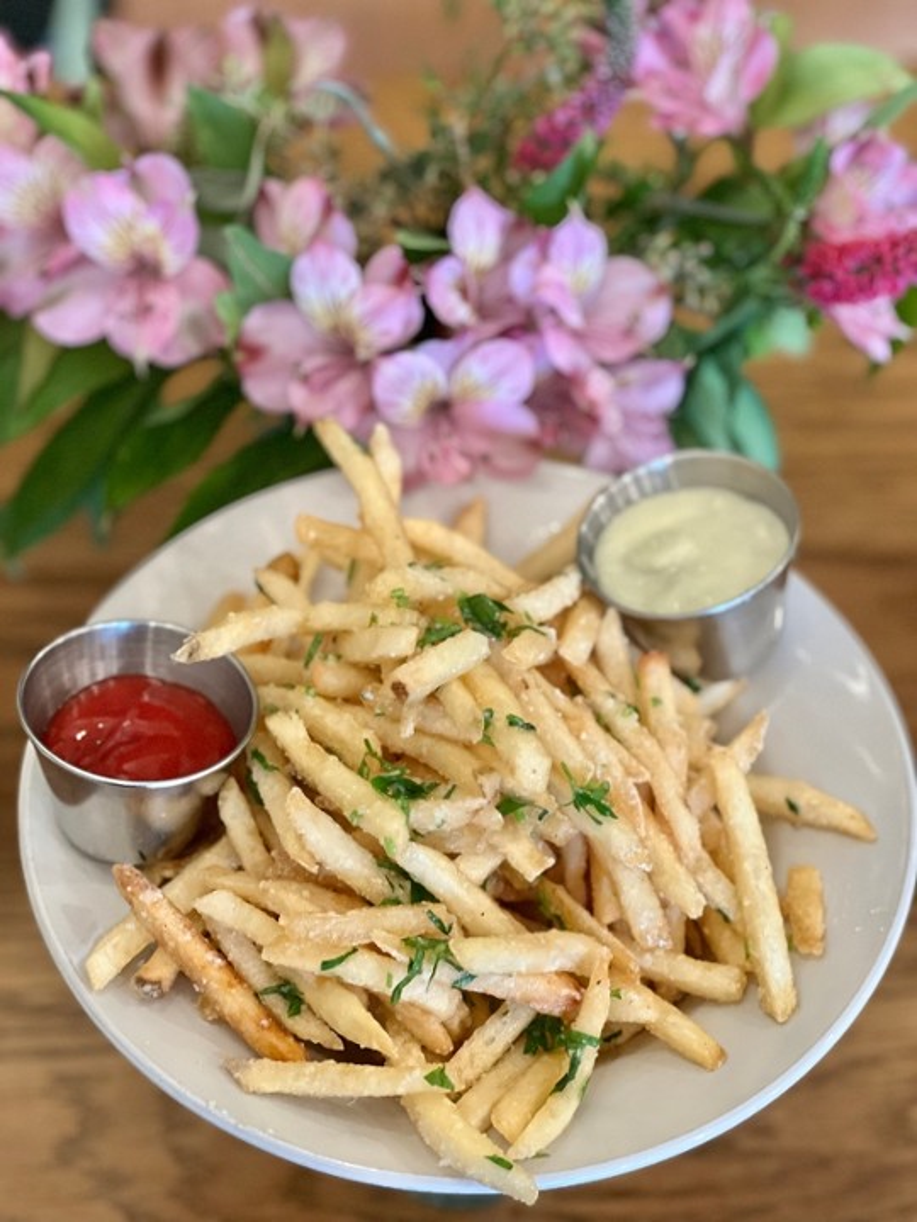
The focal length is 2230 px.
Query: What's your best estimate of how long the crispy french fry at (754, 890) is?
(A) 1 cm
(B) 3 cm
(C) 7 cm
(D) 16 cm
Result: C
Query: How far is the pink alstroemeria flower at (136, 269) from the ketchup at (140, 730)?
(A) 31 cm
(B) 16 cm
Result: B
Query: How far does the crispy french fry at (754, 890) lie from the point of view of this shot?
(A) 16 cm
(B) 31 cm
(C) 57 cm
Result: C
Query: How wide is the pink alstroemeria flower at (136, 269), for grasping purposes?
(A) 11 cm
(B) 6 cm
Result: B
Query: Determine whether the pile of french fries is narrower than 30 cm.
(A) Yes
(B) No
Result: A
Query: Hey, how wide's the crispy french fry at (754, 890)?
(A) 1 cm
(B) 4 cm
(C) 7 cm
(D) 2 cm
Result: A
